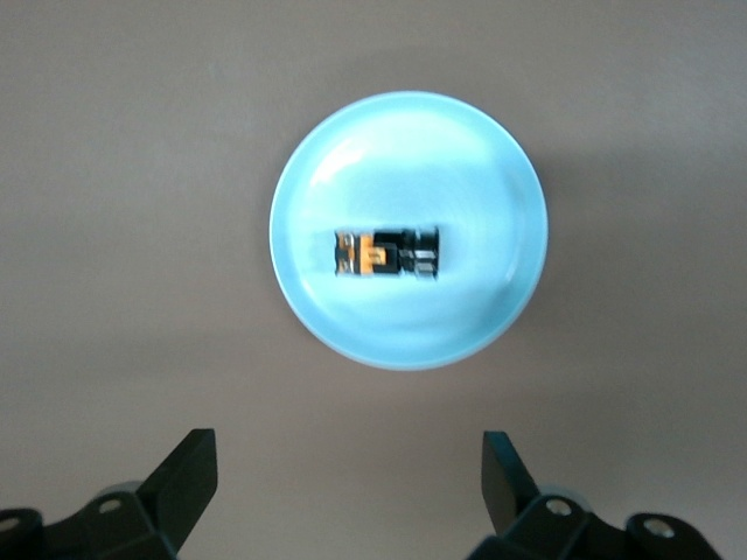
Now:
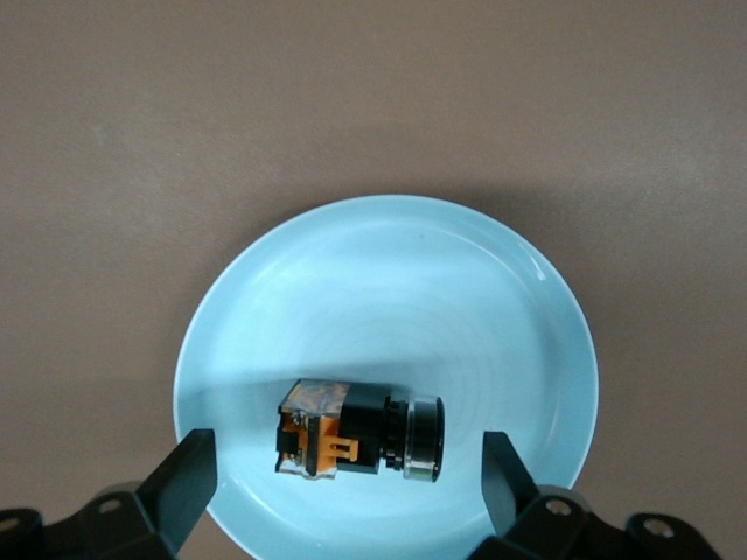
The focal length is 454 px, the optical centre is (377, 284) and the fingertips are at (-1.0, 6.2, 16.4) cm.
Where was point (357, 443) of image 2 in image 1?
[384, 252]
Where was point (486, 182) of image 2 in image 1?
[466, 82]
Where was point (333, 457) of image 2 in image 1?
[370, 263]
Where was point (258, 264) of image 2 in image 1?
[316, 147]
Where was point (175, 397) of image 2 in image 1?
[270, 237]
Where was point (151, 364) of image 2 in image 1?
[251, 220]
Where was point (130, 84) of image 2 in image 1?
[229, 34]
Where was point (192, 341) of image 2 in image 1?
[277, 202]
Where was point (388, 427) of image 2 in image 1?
[403, 243]
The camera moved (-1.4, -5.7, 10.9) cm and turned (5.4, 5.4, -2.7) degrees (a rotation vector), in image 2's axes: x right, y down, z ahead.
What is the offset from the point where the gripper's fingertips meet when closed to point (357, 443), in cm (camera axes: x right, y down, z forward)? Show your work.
Match in image 1: (384, 252)
Lens distortion: small
With the camera's turn undone = (384, 252) rotated by (-5.4, -5.4, 2.7) degrees = (342, 294)
Parallax in y = 294 - 443 = -149 px
Pixels from centre = 294 - 284 = 10 px
Depth = (focal length · move down - pixels from centre · move ahead) / parallax = (454 · (-5.7) - 10 · 10.9) / (-149) = (-2587.8 - 109) / (-149) = -2696.8 / (-149) = 18.1 cm
Right of the camera = (x - centre x) · depth / focal length = (357 - 377) · 18.1 / 454 = -0.8 cm
Down from the camera = (y - centre y) · depth / focal length = (443 - 284) · 18.1 / 454 = 6.3 cm
From the fingertips = (right, down, depth) - fingertips = (-0.8, 6.3, 18.1) - (-1.0, 6.2, 16.4) = (0.2, 0.1, 1.7) cm
If I closed now, would that point be between the fingertips? no
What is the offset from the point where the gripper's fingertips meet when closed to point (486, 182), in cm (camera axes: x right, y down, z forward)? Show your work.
Match in image 1: (466, 82)
Lens distortion: small
With the camera's turn undone = (466, 82) rotated by (-5.4, -5.4, 2.7) degrees = (428, 137)
Parallax in x = 428 - 486 = -58 px
Pixels from centre = 428 - 377 = 51 px
Depth = (focal length · move right - pixels from centre · move ahead) / parallax = (454 · (-1.4) - 51 · 10.9) / (-58) = (-635.6 - 555.9) / (-58) = -1191.5 / (-58) = 20.5 cm
Right of the camera = (x - centre x) · depth / focal length = (486 - 377) · 20.5 / 454 = 4.9 cm
Down from the camera = (y - centre y) · depth / focal length = (182 - 284) · 20.5 / 454 = -4.6 cm
From the fingertips = (right, down, depth) - fingertips = (4.9, -4.6, 20.5) - (-1.0, 6.2, 16.4) = (5.9, -10.8, 4.1) cm
If I closed now, would that point be between the fingertips? no
